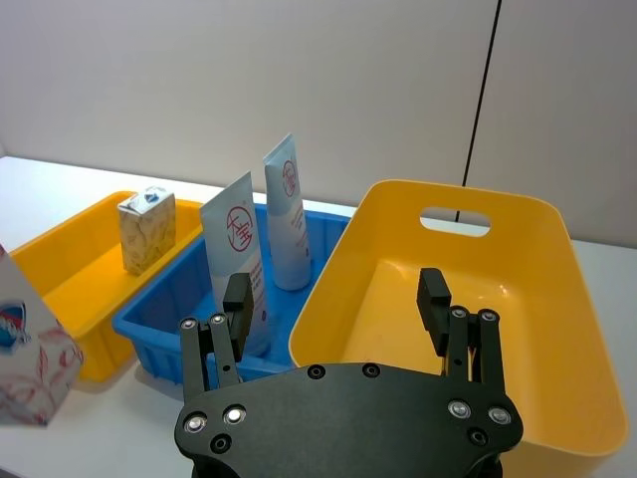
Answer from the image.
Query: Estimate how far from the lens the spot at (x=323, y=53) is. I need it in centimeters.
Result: 53.6 centimeters.
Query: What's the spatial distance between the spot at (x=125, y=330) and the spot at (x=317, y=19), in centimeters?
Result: 44.2 centimeters.
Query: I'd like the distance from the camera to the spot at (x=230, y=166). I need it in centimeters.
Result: 69.2 centimeters.
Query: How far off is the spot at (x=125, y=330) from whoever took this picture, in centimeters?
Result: 32.5 centimeters.
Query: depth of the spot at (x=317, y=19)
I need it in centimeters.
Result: 51.6 centimeters.
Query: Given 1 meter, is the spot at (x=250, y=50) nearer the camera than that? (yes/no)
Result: Yes.
